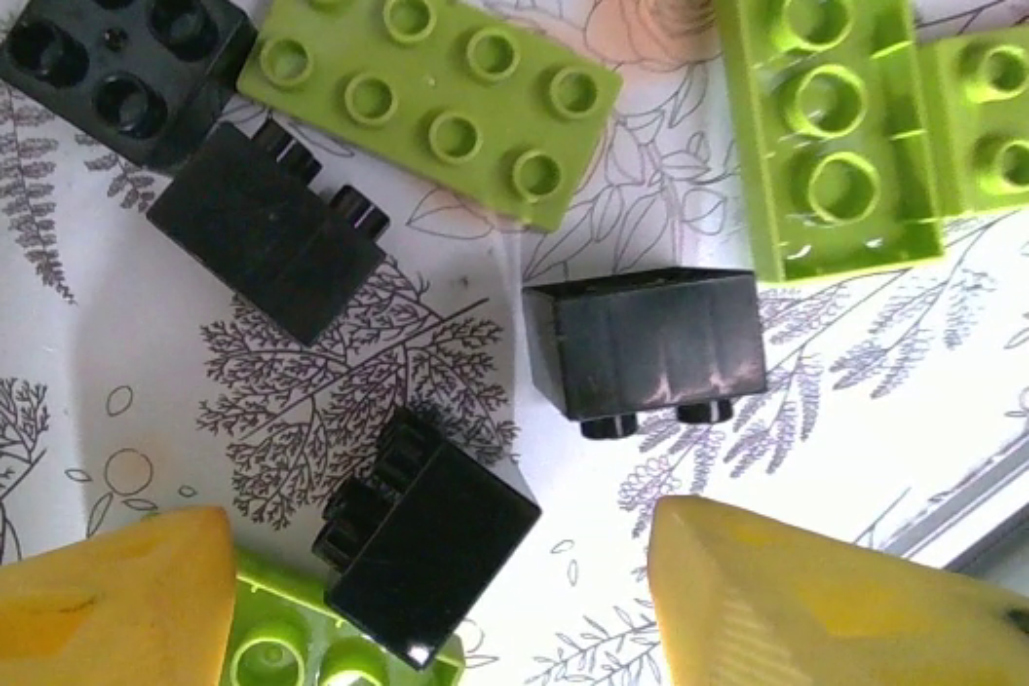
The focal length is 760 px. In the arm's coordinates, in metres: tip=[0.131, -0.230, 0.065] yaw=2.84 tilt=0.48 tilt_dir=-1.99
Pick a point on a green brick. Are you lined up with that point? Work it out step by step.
Green brick: at (334, 671)
Where the gripper would land: (432, 491)
Error right in the image ≈ -0.017 m
Error up in the image ≈ -0.037 m
Image right, in the arm's axes = (cos(yaw), sin(yaw)) = (cos(2.84), sin(2.84)) = (-0.955, 0.297)
Image up, in the arm's axes = (-sin(yaw), cos(yaw)) = (-0.297, -0.955)
Move = error right · image right + error up · image up = -0.017 · (-0.955, 0.297) + (-0.037) · (-0.297, -0.955) = (0.027, 0.030) m
Target = tip + move = (0.131, -0.230) + (0.027, 0.030) = (0.158, -0.200) m
Distance to move = √(0.027² + 0.030²) = 0.040 m
Lined up (within 0.02 m)? 0.040 ≥ 0.02, so no
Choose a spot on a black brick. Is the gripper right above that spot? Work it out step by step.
Black brick: at (425, 536)
Where the gripper would land: (432, 491)
Error right in the image ≈ -0.001 m
Error up in the image ≈ -0.008 m
Image right, in the arm's axes = (cos(yaw), sin(yaw)) = (cos(2.84), sin(2.84)) = (-0.955, 0.297)
Image up, in the arm's axes = (-sin(yaw), cos(yaw)) = (-0.297, -0.955)
Move = error right · image right + error up · image up = -0.001 · (-0.955, 0.297) + (-0.008) · (-0.297, -0.955) = (0.003, 0.007) m
Target = tip + move = (0.131, -0.230) + (0.003, 0.007) = (0.134, -0.223) m
Distance to move = √(0.003² + 0.007²) = 0.008 m
Lined up (within 0.02 m)? 0.008 < 0.02, so yes
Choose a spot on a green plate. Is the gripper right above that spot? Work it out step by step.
Green plate: at (429, 106)
Where the gripper would land: (432, 491)
Error right in the image ≈ 0.001 m
Error up in the image ≈ 0.063 m
Image right, in the arm's axes = (cos(yaw), sin(yaw)) = (cos(2.84), sin(2.84)) = (-0.955, 0.297)
Image up, in the arm's axes = (-sin(yaw), cos(yaw)) = (-0.297, -0.955)
Move = error right · image right + error up · image up = 0.001 · (-0.955, 0.297) + 0.063 · (-0.297, -0.955) = (-0.020, -0.060) m
Target = tip + move = (0.131, -0.230) + (-0.020, -0.060) = (0.111, -0.290) m
Distance to move = √((-0.020)² + (-0.060)²) = 0.063 m
Lined up (within 0.02 m)? 0.063 ≥ 0.02, so no
